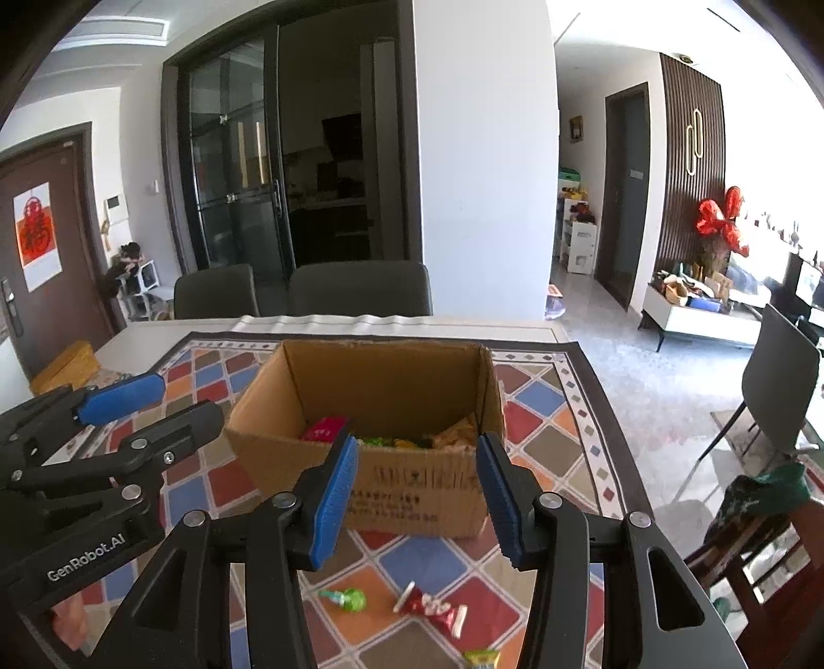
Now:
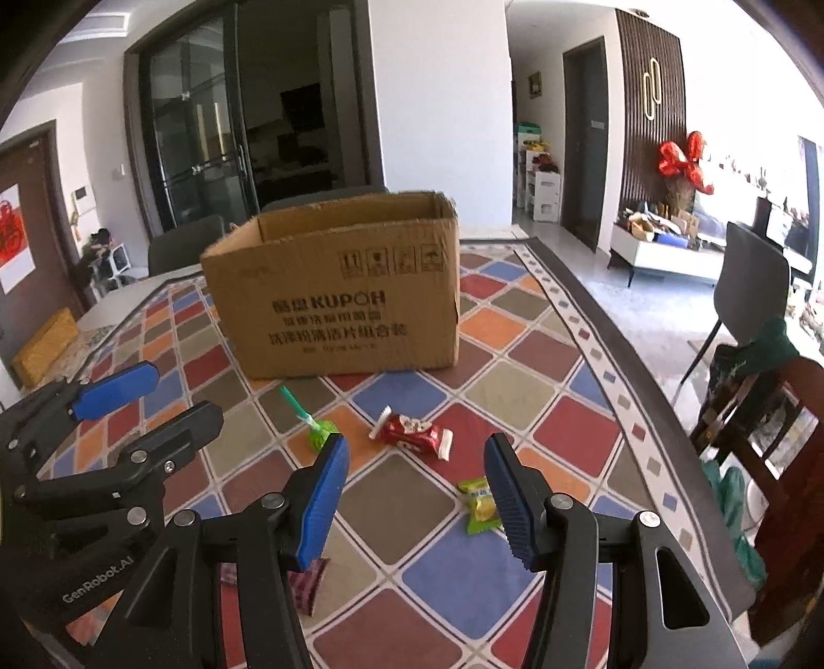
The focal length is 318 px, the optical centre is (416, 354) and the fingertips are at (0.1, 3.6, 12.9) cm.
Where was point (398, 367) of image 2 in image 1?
[425, 534]
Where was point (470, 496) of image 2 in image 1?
[473, 666]
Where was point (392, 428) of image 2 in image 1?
[414, 607]
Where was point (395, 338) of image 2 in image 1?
[425, 522]
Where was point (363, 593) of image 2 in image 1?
out of view
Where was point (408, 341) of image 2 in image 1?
[437, 524]
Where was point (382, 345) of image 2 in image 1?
[412, 523]
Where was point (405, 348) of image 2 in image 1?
[433, 527]
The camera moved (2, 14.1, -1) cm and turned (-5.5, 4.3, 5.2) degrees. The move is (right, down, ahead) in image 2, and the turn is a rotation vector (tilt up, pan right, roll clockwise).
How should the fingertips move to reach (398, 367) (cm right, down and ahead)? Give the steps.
In image 1: (425, 534)
Lens distortion: too large to triangulate
Depth by eye: about 31.0 cm
Right of the camera = (x - centre x) * depth / focal length = (398 - 416) * 31.0 / 318 = -1.8 cm
Down from the camera = (y - centre y) * depth / focal length = (367 - 354) * 31.0 / 318 = 1.3 cm
From the fingertips = (right, down, depth) - fingertips = (-1.8, 1.3, 31.0) - (0.1, 3.6, 12.9) = (-1.9, -2.3, 18.1) cm
Between the fingers? no
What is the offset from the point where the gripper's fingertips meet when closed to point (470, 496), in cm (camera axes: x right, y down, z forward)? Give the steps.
In image 1: (473, 666)
Lens distortion: too large to triangulate
Depth by eye: about 20.0 cm
Right of the camera: about 3.7 cm
Down from the camera: about 9.7 cm
From the fingertips = (right, down, depth) - fingertips = (3.7, 9.7, 20.0) - (0.1, 3.6, 12.9) = (3.6, 6.1, 7.1) cm
Between the fingers? no
